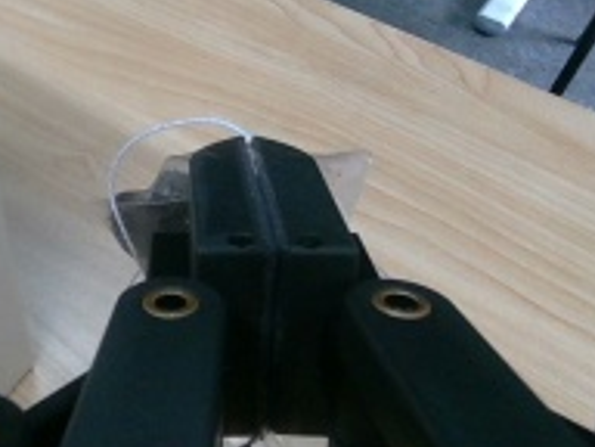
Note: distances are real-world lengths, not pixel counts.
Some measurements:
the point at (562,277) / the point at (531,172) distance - 59 mm
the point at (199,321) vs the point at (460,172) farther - the point at (460,172)
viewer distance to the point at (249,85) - 343 mm
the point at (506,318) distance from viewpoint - 286 mm
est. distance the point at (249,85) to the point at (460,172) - 110 mm
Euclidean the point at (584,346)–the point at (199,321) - 247 mm
